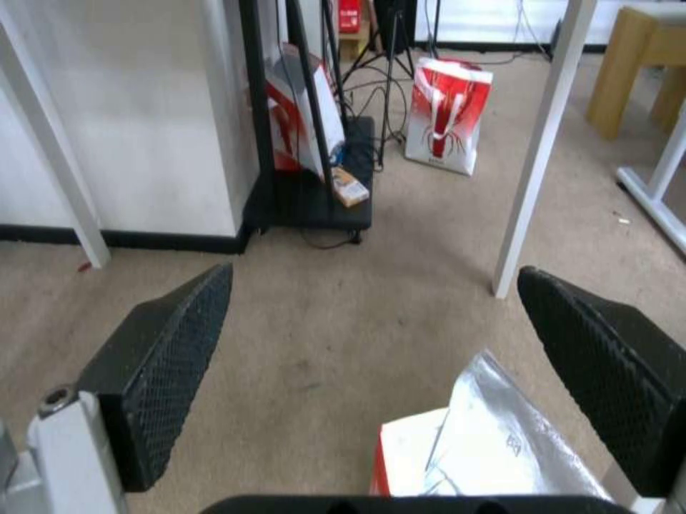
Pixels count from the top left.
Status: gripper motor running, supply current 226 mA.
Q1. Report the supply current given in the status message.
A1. The supply current is 226 mA.

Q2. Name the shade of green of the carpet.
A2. The carpet is beige, not green.

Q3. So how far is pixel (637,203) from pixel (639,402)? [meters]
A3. 1.61 m

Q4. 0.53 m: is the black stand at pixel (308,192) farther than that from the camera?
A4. yes

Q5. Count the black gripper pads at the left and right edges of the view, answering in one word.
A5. Two

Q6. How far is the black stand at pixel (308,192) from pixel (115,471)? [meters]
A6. 1.15 m

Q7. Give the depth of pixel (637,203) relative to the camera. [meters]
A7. 1.29 m

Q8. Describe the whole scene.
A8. The view looks down at an indoor carpeted floor, with gripper pads at both sides and a silvery packet beside a red and white item at the bottom. Farther back are a black wheeled stand holding several items, a printed bag on the floor and some loose cables. A pale wall stands on the left, and wooden furniture is at the upper right.

